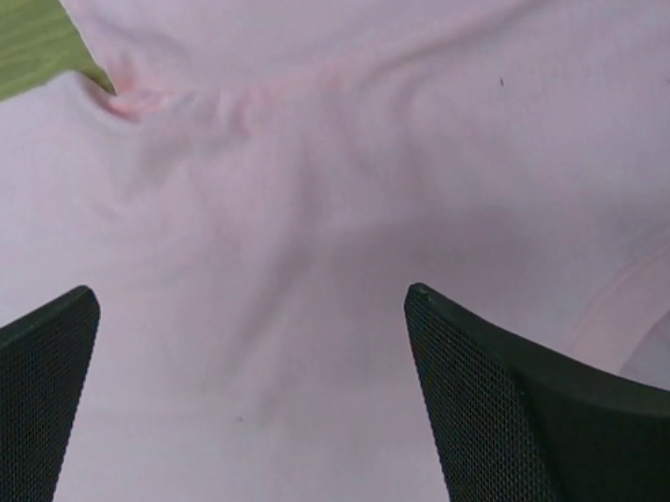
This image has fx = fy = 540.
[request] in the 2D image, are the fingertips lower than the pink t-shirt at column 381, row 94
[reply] yes
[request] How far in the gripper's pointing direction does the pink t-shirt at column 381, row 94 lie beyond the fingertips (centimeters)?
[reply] 9.6 cm
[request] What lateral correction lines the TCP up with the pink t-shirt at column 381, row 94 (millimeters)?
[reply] right: 52 mm
